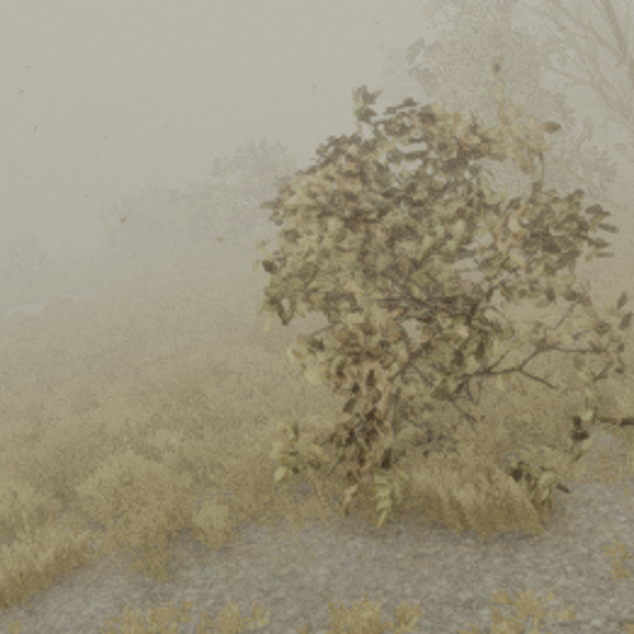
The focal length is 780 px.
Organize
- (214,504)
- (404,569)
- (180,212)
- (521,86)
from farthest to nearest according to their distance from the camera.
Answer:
1. (180,212)
2. (521,86)
3. (214,504)
4. (404,569)

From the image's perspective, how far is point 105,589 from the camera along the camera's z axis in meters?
6.50

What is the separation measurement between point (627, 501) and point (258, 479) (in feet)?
9.12

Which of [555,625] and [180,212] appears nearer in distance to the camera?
[555,625]

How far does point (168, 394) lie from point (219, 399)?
1229 millimetres

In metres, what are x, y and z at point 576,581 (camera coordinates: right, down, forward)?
(1.46, 1.53, 5.58)

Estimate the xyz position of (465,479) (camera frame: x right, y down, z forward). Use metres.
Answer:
(0.99, 1.14, 6.49)

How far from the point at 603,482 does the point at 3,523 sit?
17.9 ft

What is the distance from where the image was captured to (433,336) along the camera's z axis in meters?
6.91

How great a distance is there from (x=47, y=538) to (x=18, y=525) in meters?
1.20

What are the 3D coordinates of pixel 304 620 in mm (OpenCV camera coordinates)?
(-173, 1931, 5653)

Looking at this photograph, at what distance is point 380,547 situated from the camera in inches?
251

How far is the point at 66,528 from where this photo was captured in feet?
25.7

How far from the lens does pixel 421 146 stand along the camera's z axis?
97.8 ft

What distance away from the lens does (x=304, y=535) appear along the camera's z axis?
6.77 meters

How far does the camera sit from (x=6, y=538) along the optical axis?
25.9 feet

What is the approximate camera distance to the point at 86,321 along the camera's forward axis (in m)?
18.8

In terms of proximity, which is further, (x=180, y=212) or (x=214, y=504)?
(x=180, y=212)

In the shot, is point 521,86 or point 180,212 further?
point 180,212

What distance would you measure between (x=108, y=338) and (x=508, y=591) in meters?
11.4

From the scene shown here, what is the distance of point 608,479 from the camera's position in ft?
22.0

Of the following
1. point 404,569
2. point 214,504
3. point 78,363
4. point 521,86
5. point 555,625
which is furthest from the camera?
point 521,86

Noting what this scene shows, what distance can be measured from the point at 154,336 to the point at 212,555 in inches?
342
